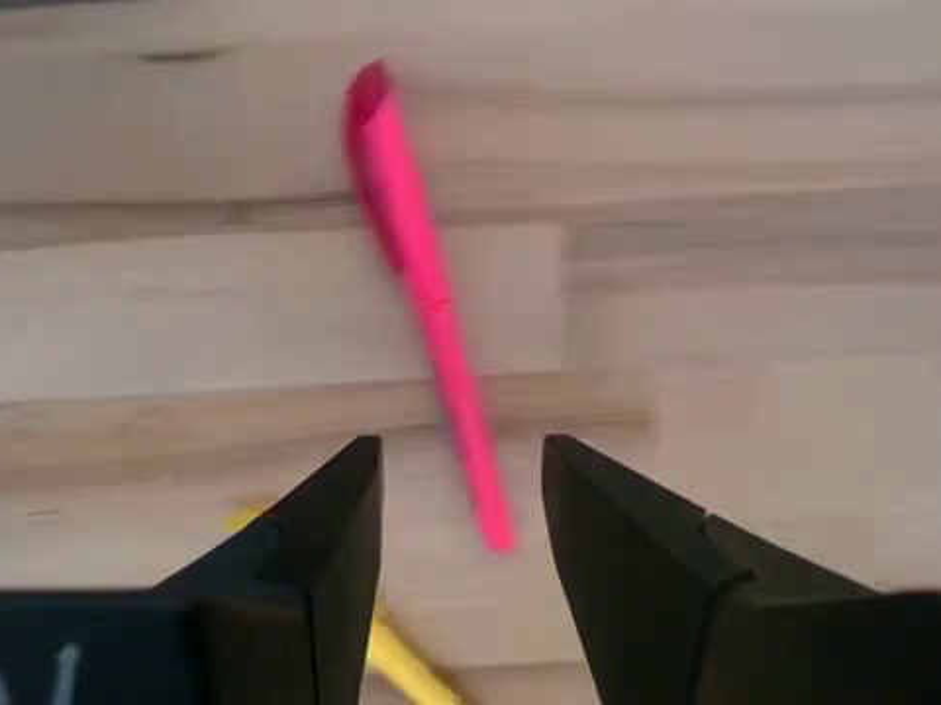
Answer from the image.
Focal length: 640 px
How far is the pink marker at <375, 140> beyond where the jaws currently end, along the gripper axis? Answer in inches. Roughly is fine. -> approx. 3 inches
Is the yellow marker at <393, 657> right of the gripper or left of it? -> left
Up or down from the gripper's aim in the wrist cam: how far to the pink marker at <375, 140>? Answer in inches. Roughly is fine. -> 2 inches up
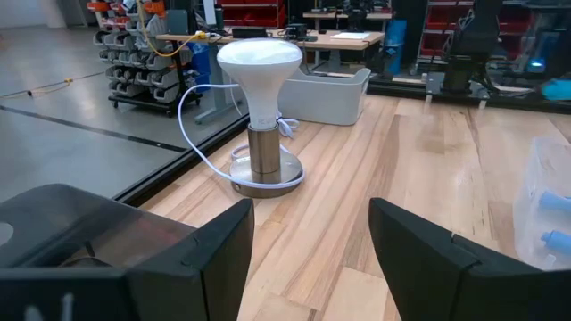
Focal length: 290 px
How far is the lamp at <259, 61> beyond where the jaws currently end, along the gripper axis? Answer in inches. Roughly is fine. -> approx. 8 inches
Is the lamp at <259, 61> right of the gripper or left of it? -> left
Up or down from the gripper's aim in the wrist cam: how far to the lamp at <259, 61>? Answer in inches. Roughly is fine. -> 2 inches up
